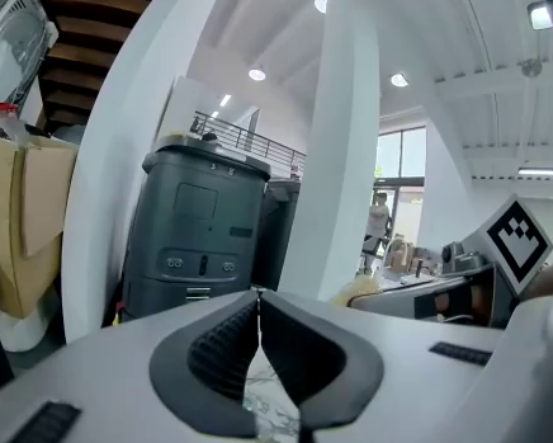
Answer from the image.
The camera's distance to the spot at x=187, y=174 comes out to 66.1cm.
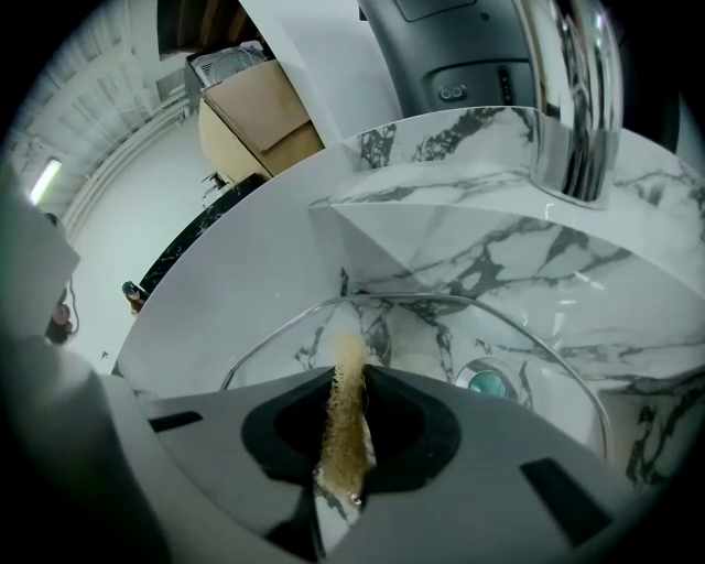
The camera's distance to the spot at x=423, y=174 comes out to 10.6cm.
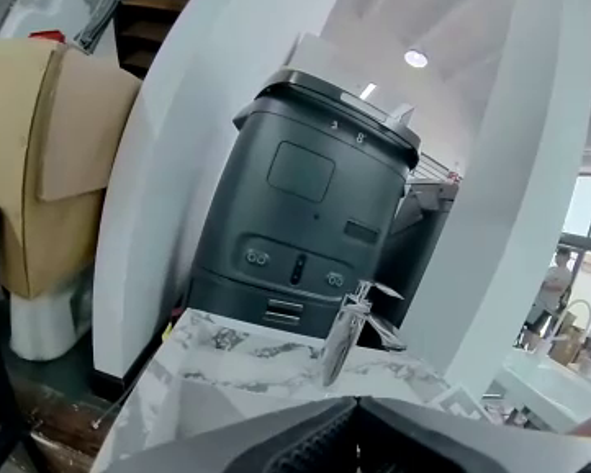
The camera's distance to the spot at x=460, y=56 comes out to 399.3cm.
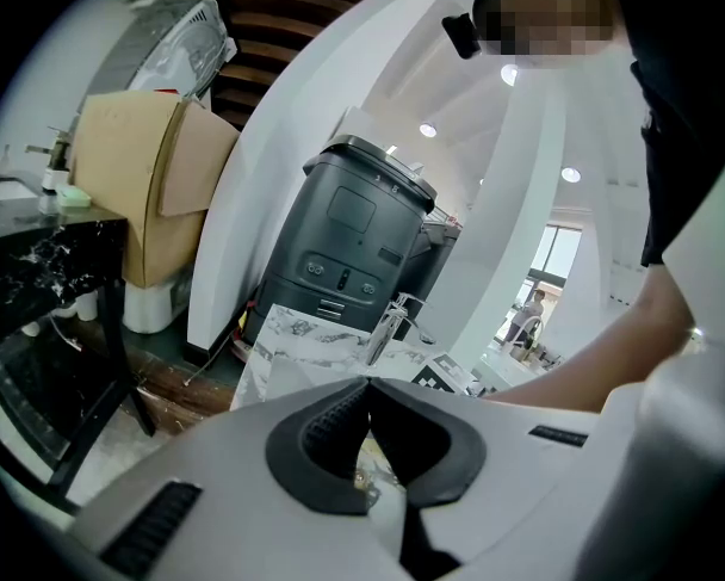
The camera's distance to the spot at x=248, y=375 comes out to 17.5cm.
